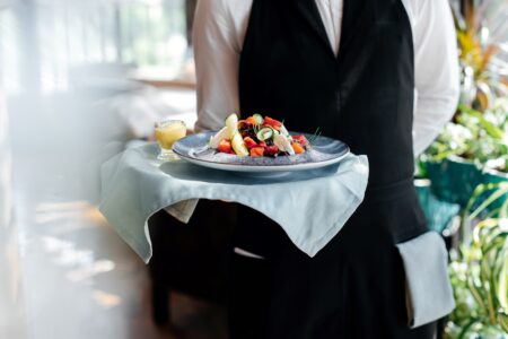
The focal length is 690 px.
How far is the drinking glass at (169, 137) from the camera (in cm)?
126.7
